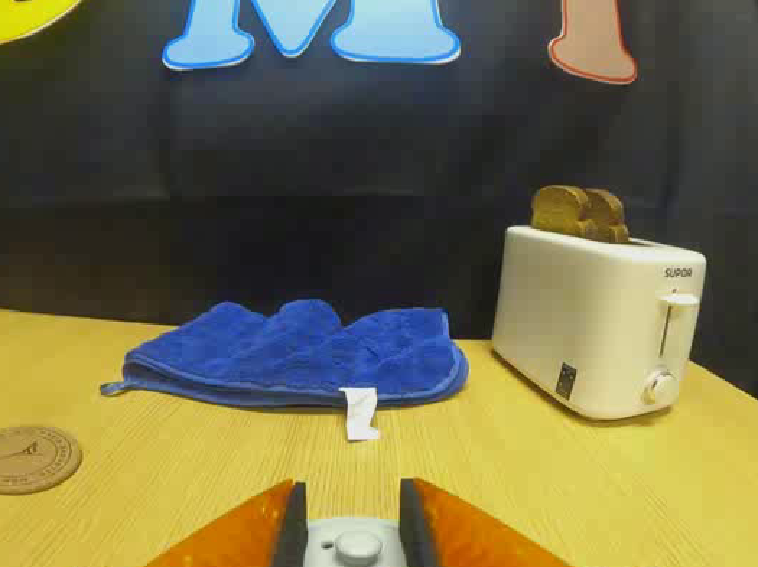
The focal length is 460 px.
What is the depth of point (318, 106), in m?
0.500
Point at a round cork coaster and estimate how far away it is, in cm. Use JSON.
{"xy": [23, 459], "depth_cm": 22.5}
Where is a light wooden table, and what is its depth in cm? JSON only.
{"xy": [650, 508], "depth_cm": 19.4}
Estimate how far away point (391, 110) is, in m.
0.505
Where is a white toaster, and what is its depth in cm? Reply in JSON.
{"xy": [599, 318], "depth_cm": 30.7}
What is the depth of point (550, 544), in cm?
18.1
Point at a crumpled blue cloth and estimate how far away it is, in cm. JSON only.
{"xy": [296, 352], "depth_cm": 38.4}
